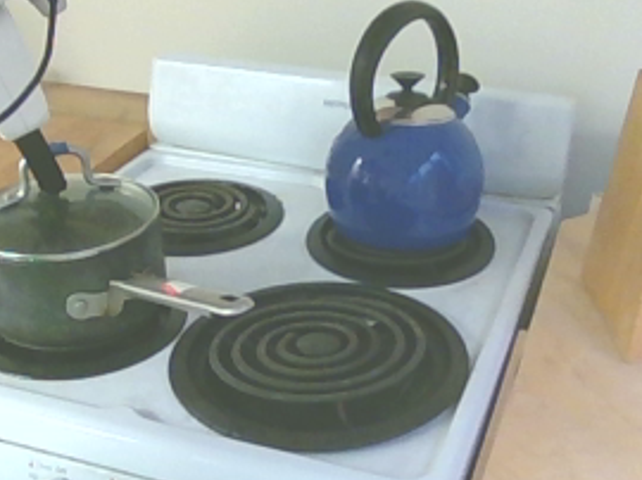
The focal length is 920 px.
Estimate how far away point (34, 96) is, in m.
0.60
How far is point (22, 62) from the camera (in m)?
0.58
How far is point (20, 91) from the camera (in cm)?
59.1
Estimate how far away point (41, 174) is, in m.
0.72
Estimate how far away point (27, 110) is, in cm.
59.9
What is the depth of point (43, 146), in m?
0.70
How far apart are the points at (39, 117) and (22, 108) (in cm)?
1.4
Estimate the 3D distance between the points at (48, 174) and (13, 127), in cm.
12.0
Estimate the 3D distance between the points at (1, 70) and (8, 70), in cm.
0.4
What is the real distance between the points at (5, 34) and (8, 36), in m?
0.002
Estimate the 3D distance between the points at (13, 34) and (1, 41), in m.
0.009
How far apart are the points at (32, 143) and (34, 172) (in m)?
0.03
